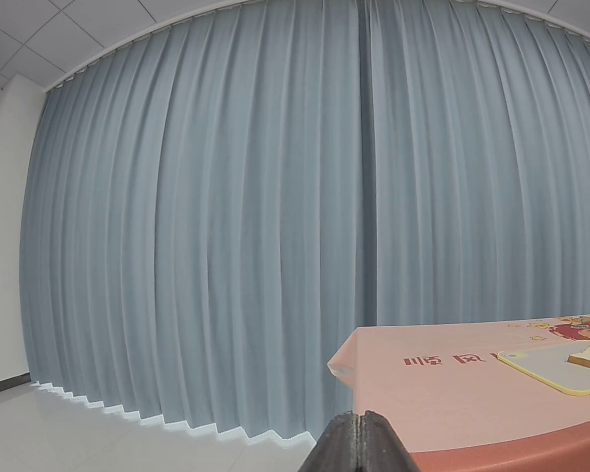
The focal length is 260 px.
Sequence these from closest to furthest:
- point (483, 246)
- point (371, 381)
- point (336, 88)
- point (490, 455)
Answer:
point (490, 455)
point (371, 381)
point (483, 246)
point (336, 88)

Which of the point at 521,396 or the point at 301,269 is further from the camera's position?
the point at 301,269

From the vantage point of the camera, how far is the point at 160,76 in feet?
5.524

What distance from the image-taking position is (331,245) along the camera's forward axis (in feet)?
4.090

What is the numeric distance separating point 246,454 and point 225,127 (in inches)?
70.25

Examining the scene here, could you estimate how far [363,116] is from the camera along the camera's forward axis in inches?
51.86

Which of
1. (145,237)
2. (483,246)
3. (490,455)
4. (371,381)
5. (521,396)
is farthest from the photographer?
(145,237)

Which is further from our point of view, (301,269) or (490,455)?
(301,269)

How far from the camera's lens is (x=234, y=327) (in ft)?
4.337

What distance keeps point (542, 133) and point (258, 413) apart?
2.306m

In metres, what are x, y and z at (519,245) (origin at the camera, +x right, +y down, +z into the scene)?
(1.125, 0.006, 1.036)

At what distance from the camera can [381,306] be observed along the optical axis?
3.658ft

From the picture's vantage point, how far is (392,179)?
1.235 metres

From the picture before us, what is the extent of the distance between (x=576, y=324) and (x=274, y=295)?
1.223 m

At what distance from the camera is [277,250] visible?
4.279ft

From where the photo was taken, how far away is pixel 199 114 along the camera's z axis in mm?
1556

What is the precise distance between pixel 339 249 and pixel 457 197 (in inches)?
25.06

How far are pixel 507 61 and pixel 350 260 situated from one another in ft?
5.332

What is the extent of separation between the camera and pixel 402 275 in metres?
1.163

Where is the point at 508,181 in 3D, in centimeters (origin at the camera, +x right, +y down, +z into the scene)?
(109.5, -33.7, 110.0)

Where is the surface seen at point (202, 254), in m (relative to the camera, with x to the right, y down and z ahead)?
(-0.501, 0.091, 1.415)

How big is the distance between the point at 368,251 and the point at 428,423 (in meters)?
1.047
